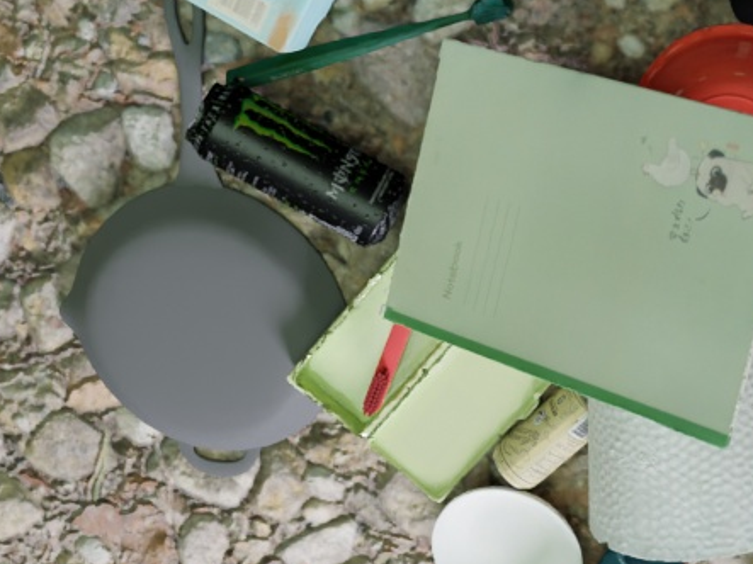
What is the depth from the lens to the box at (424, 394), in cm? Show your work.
Opposite edges: (339, 315), (495, 446)
True size across the view: about 13.2 cm
Apparent size = sqrt((495 - 339)^2 + (446 - 315)^2) = 204 px
Focal length: about 1560 px
Depth = focal length * true size / apparent size = 1560 * 13.2 / 204 = 100.9 cm
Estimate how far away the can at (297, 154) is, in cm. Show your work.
Opposite edges: (200, 111), (400, 218)
True size across the view: about 14.2 cm
Apparent size = sqrt((400 - 200)^2 + (218 - 111)^2) = 227 px
Depth = focal length * true size / apparent size = 1560 * 14.2 / 227 = 97.6 cm
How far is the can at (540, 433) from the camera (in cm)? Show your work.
Opposite edges: (501, 481), (586, 401)
True size across the view: about 7.6 cm
Apparent size = sqrt((586 - 501)^2 + (481 - 401)^2) = 117 px
Depth = focal length * true size / apparent size = 1560 * 7.6 / 117 = 101.3 cm
